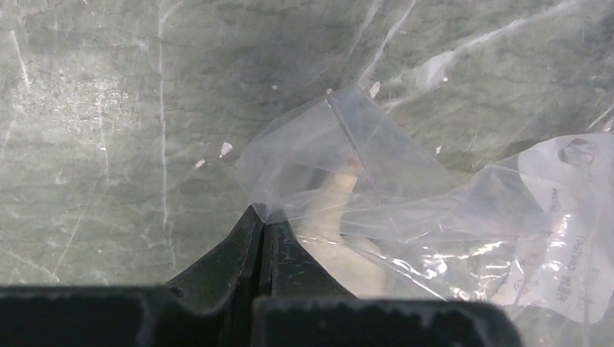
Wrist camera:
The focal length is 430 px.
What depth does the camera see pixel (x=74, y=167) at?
~16.7 cm
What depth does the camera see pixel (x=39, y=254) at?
~18.5 cm
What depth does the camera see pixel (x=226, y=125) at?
~17.4 cm
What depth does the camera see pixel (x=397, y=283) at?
~24.4 cm
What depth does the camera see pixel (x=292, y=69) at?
~16.8 cm
